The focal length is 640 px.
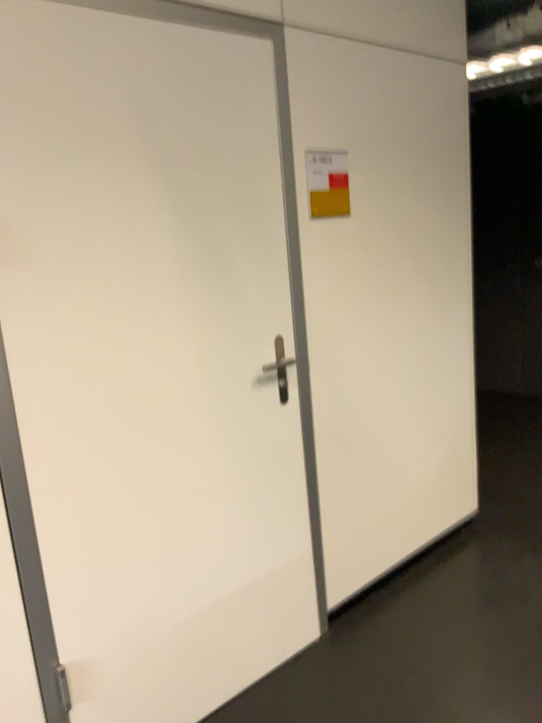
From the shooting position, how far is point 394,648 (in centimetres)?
221

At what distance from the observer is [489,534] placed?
2931 millimetres

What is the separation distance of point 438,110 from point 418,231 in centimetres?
51

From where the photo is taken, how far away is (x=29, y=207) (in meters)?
1.48

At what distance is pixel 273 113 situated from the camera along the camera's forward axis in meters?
1.97

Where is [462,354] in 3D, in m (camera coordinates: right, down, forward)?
(0.87, -0.03, 2.89)

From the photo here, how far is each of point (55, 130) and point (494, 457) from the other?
317cm

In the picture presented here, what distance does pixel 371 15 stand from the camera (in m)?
2.25

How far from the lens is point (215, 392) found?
1.92 meters

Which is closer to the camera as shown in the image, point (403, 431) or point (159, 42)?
point (159, 42)

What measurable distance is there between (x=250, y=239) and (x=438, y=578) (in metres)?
1.62

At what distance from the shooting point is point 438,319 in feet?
8.96

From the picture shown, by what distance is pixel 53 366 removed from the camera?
5.11ft

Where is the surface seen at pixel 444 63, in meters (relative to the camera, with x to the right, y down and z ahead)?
(0.71, -1.22, 2.58)

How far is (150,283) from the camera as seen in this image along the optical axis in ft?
5.67

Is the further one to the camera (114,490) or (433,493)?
(433,493)

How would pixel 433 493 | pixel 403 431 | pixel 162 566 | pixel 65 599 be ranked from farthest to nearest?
1. pixel 433 493
2. pixel 403 431
3. pixel 162 566
4. pixel 65 599

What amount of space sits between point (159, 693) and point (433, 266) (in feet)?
6.16

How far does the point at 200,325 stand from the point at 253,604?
952mm

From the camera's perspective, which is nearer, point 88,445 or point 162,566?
point 88,445

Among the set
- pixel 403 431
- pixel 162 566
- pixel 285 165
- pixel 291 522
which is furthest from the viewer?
pixel 403 431

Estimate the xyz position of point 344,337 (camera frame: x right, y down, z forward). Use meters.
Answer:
(0.27, -0.09, 2.30)

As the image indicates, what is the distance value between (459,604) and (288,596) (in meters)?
0.69
